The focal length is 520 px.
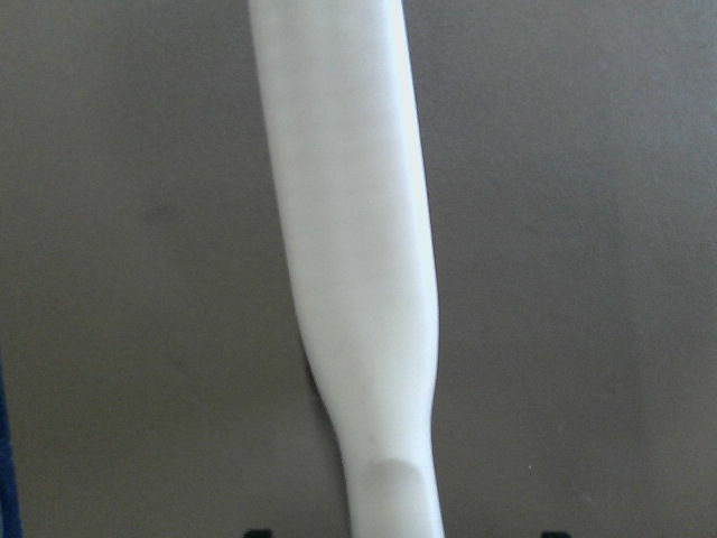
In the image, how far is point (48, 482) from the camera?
0.201m

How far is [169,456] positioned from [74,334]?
0.059 meters

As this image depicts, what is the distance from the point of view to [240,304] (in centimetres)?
19.6

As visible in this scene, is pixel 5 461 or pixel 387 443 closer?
pixel 387 443

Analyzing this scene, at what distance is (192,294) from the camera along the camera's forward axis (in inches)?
7.73

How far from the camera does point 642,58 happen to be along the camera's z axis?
0.189 metres

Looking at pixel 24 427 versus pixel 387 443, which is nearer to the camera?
pixel 387 443

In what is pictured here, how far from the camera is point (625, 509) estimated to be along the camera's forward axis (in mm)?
197

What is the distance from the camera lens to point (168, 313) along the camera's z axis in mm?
197

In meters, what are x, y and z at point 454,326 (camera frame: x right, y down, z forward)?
(0.036, 0.022, 0.195)

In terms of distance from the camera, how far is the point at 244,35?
0.628 ft

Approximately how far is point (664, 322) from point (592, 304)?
2.8cm

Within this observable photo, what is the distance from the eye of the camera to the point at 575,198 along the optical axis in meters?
0.192

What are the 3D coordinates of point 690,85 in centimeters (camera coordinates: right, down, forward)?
(12.1, -6.7, 18.9)

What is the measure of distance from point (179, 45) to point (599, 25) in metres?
0.155

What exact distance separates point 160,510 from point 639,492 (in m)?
0.184

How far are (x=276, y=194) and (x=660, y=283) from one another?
14.7 cm

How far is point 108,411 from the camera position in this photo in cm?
19.9

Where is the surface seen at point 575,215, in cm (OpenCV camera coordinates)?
(8.0, -1.9, 19.2)

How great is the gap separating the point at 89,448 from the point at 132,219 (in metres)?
0.091
